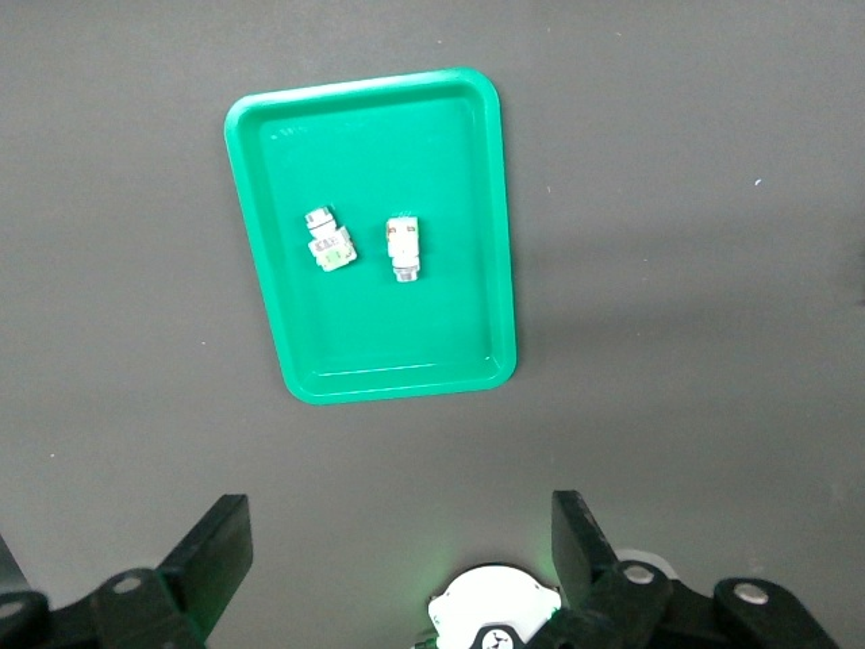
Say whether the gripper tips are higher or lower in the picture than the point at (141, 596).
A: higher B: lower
A
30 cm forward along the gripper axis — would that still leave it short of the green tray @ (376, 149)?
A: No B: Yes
B
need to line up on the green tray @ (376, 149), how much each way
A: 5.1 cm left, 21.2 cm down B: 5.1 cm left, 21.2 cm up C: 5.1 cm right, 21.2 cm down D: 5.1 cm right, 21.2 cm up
B
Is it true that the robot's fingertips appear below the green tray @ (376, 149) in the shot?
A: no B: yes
B
